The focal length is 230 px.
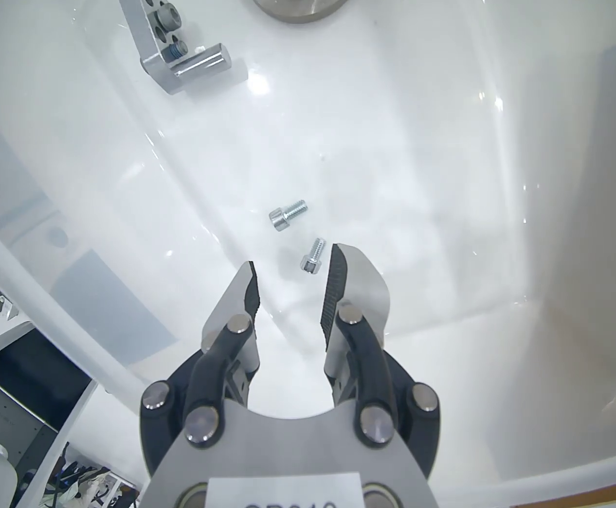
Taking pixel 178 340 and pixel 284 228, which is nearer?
pixel 284 228

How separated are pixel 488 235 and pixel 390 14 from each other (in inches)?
5.05

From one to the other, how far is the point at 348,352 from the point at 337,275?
3.8cm

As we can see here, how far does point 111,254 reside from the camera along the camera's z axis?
188mm

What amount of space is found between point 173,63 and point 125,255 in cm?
14.6

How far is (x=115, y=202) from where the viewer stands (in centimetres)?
16.5

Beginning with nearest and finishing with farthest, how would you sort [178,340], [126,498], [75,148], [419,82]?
[419,82], [75,148], [178,340], [126,498]

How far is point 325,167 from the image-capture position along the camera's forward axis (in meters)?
0.137

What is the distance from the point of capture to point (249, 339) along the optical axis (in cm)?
8.3

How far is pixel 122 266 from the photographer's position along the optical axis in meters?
0.192

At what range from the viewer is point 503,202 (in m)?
0.131

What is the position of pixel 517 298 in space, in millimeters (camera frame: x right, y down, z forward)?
(142, 31, 156)

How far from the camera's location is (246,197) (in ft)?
0.500

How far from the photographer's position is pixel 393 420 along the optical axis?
60 millimetres

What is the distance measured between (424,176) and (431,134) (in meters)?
0.022

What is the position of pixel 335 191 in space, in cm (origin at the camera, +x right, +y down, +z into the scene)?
(1.7, -3.5, 14.3)

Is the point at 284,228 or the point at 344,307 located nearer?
the point at 344,307

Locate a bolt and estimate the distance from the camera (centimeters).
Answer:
(314, 255), 16.4 centimeters
